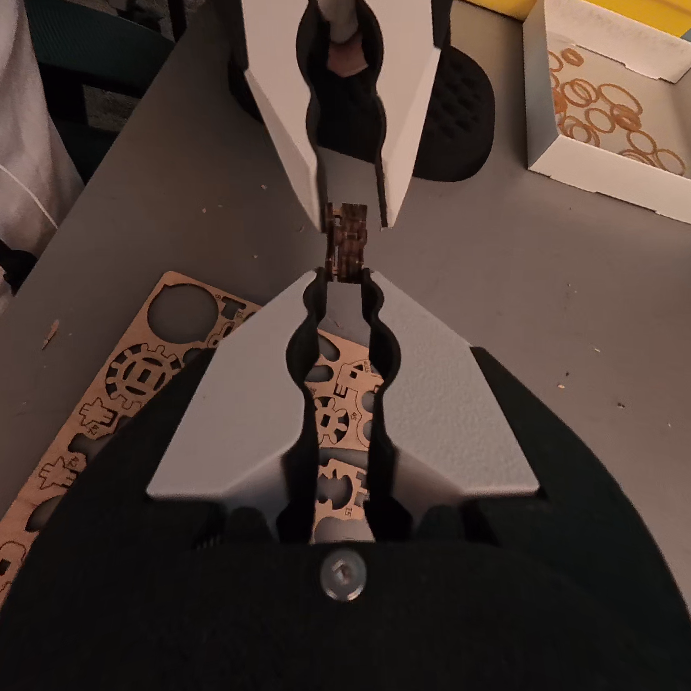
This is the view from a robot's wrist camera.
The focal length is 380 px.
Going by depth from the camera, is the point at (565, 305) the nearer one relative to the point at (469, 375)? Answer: No.
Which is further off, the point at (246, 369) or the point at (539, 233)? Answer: I think the point at (539, 233).
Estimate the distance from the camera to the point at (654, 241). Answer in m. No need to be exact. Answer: That's 0.28 m.
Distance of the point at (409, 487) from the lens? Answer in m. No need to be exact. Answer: Roughly 0.07 m from the viewpoint.
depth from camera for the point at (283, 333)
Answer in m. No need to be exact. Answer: The point at (283, 333) sits about 0.10 m away.
